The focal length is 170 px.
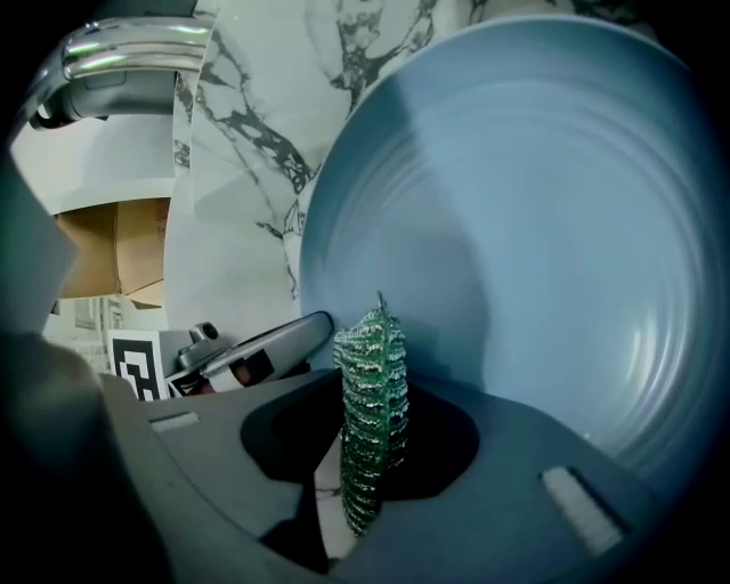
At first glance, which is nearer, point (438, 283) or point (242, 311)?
point (438, 283)

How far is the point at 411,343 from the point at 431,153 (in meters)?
0.110

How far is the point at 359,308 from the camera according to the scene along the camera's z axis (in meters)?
0.129

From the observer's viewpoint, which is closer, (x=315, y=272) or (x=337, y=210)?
(x=337, y=210)

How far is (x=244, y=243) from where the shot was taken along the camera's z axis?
212 millimetres

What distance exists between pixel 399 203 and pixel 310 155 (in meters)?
0.128

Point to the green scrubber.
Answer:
[371,365]

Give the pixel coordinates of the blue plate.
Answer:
(536, 227)

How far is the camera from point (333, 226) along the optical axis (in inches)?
4.86

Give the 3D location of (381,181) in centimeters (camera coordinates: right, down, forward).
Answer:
(0.9, -6.3, 9.6)

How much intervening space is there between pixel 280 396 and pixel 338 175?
0.418 feet

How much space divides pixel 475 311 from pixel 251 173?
0.747 feet

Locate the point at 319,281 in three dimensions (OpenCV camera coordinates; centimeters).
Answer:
(-3.9, -0.3, 14.3)

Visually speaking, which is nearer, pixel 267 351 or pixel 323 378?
pixel 323 378

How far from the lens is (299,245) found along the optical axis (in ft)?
0.698

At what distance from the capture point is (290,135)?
118 millimetres

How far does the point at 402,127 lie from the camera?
0.073m

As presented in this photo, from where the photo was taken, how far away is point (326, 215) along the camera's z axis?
11.9 centimetres

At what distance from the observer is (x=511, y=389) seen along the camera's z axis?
6.0 centimetres
